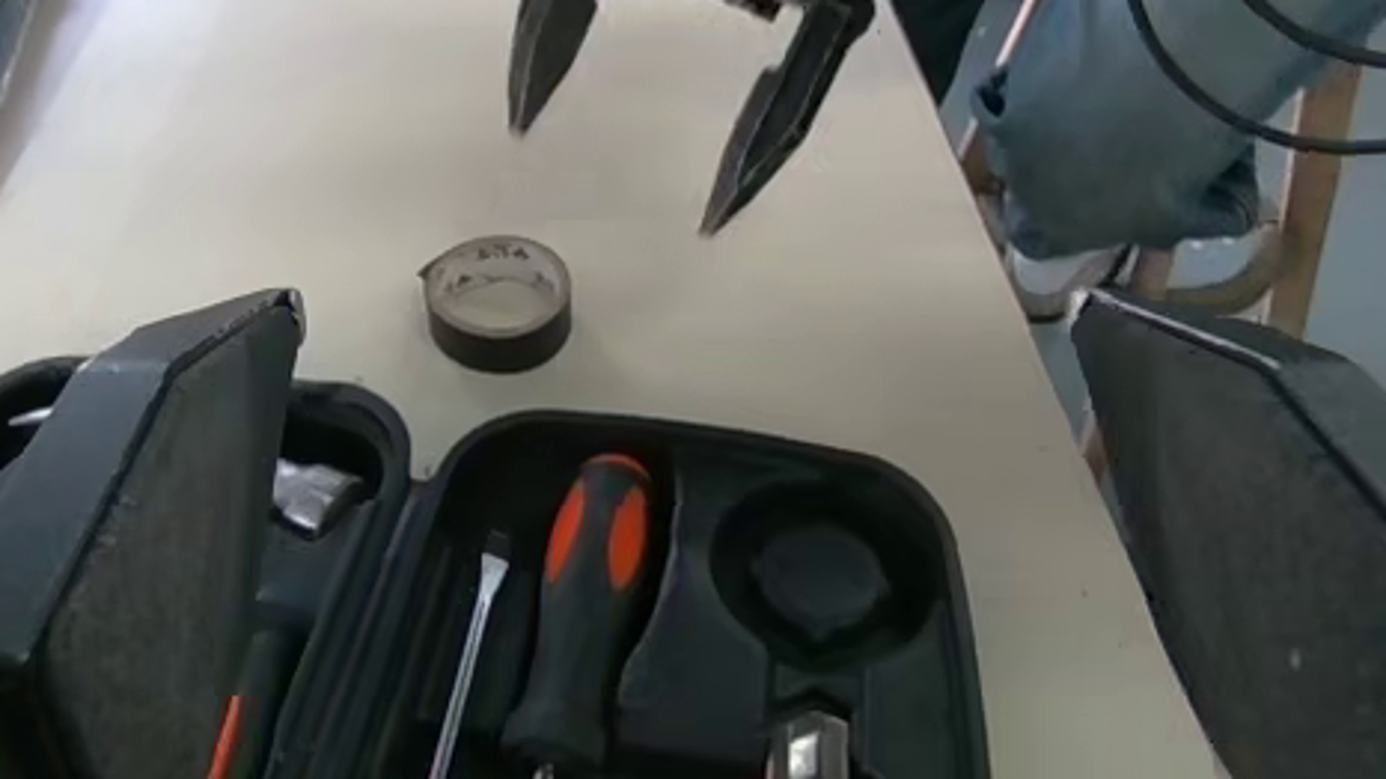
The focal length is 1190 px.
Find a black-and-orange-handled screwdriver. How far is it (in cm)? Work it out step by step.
Location: (599, 542)
Edge pixels: (525, 688), (604, 704)
Apparent size = √((604 − 525)² + (704 − 688)²) = 81 px
True size ≈ 1.8 cm
Distance = focal length × true size ÷ apparent size = 1190 × 1.8 ÷ 81 = 26.4 cm
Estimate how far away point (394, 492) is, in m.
0.301
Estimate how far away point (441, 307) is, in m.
0.365
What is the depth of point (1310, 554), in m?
0.071
